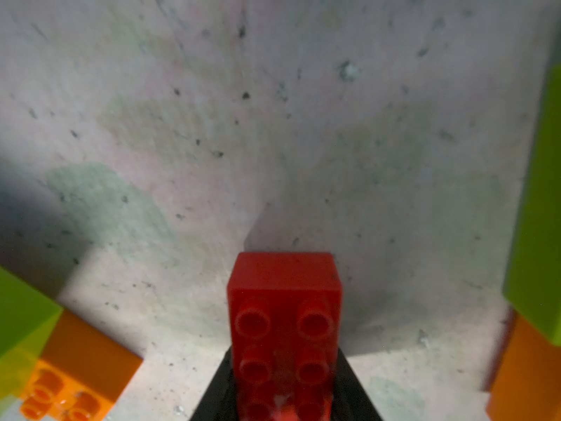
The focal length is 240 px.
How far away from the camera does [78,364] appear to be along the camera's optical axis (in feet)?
0.296

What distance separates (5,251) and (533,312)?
189mm

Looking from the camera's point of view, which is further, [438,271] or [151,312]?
[151,312]

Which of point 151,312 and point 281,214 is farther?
point 151,312

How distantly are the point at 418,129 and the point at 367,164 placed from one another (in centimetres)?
1.5

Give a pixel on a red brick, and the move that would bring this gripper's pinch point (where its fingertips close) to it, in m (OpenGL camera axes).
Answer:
[284,328], offset (0.001, 0.022, 0.027)

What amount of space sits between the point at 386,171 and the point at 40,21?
106 mm

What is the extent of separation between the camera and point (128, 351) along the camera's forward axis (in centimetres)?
10.8

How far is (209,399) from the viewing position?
6.6 cm

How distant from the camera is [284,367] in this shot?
71 millimetres

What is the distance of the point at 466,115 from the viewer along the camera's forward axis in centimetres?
6.3

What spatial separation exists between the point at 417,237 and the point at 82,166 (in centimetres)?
11.3

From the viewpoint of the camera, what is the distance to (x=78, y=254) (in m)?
0.093

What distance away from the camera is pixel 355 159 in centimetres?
6.9

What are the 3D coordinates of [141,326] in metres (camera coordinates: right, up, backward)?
(-0.062, -0.048, -0.102)

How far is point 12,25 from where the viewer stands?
0.068m

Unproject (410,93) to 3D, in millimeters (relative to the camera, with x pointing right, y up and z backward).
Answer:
(34, 28, -63)
